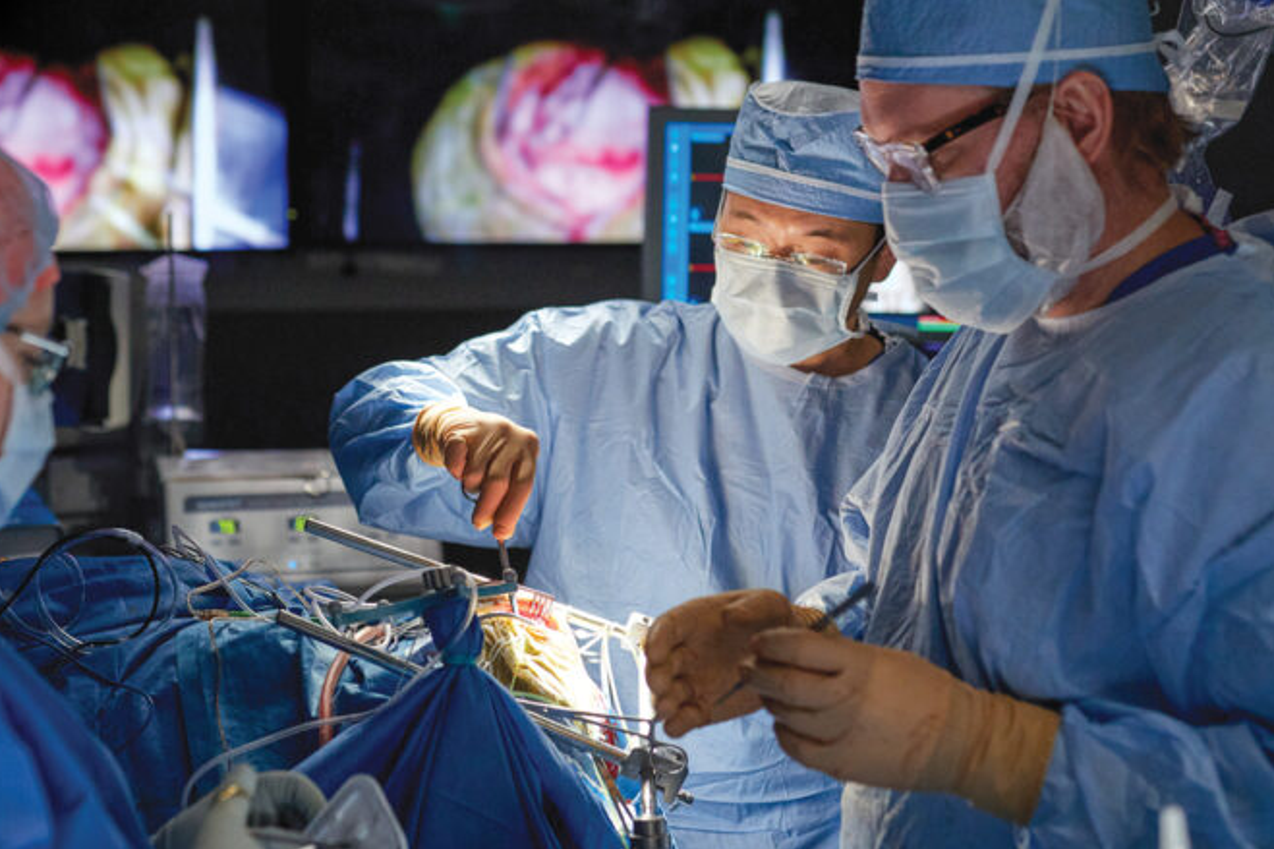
The blue bouffant cap at <1002, 4> and the surgeon wearing glasses at <677, 459> are 0.79 meters apart.
The z-distance from the camera to the blue bouffant cap at <1002, 4> is 1.58 meters.
The latex glove at <899, 722> has a depth from the camera of 1.39 meters.
In camera coordinates, the surgeon wearing glasses at <677, 459> has a depth of 2.22 meters.
